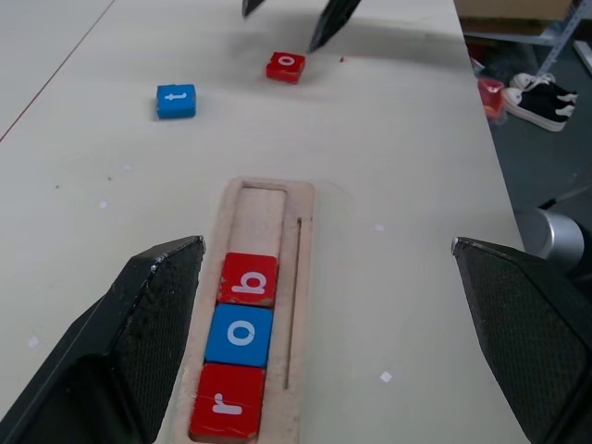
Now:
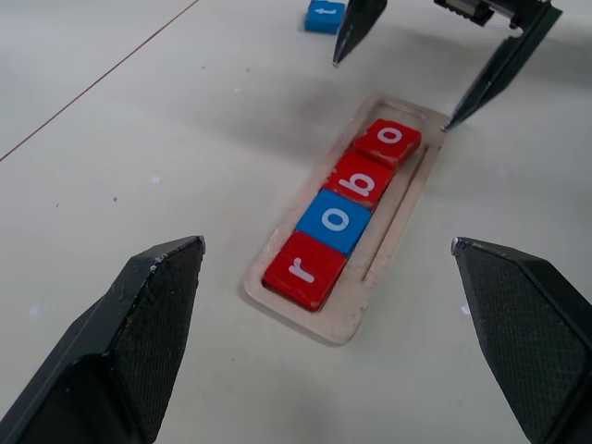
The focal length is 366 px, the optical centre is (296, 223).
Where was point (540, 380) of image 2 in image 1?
on the gripper
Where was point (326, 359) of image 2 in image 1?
out of view
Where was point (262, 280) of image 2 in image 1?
[189, 435]
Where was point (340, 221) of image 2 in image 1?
[247, 332]
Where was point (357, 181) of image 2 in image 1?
[249, 281]
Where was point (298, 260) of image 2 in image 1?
[219, 395]
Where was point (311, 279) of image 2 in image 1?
[239, 411]
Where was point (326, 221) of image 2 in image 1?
[232, 338]
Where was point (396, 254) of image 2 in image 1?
[307, 344]
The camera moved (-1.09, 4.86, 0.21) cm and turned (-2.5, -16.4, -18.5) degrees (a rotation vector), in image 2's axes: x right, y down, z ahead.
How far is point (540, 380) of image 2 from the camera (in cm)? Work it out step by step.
In image 1: it moves with the camera, so can't triangulate
Estimated depth ≈ 6.7 cm
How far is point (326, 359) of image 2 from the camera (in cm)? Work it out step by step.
In image 1: out of view, so can't triangulate
Estimated depth ≈ 16.3 cm
